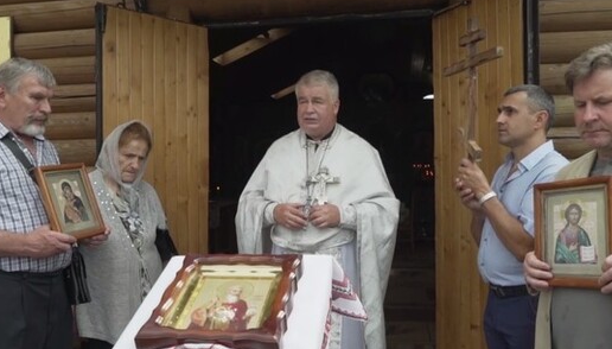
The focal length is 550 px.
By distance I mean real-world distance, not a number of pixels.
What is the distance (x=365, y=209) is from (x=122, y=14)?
7.04 ft

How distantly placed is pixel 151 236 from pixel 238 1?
1854 mm

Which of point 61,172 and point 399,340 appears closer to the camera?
point 61,172

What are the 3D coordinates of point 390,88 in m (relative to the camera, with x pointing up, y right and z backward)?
(1.68, 1.65, -10.86)

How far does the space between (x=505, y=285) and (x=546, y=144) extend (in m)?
0.70

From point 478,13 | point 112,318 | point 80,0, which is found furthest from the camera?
point 80,0

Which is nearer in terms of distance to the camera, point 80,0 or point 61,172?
point 61,172

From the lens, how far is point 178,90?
4036mm

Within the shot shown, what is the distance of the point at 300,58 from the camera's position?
9.61 meters

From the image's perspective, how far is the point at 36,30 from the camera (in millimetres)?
4349

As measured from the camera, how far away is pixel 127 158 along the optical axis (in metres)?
3.12

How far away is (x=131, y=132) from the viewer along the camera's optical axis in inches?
125

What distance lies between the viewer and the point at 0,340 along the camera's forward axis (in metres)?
2.43

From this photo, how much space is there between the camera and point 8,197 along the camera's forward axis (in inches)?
97.6

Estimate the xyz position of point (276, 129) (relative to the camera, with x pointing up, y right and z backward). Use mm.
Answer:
(942, -618, -11758)

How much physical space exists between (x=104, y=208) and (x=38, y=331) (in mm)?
683

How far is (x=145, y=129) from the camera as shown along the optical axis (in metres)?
3.21

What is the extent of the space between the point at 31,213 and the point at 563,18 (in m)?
3.37

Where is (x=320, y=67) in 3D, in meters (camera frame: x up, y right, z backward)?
(1.89, 0.26, -9.79)

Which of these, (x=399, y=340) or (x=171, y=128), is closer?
(x=171, y=128)

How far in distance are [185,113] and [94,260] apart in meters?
1.49

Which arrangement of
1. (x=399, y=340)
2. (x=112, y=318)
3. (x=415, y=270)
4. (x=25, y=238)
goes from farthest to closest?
(x=415, y=270), (x=399, y=340), (x=112, y=318), (x=25, y=238)

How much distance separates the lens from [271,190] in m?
3.22
